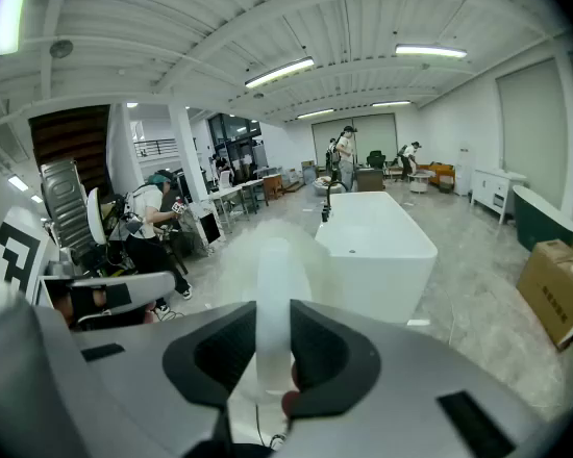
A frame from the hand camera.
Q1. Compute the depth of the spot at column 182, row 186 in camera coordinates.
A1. 8.9 ft from the camera.

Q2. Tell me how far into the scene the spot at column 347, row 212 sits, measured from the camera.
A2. Looks like 6.6 ft.

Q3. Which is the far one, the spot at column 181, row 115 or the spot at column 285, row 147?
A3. I'd go with the spot at column 285, row 147.

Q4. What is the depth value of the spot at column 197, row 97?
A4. Its depth is about 7.3 ft.

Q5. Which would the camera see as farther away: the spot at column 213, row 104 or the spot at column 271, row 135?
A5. The spot at column 271, row 135, by depth.

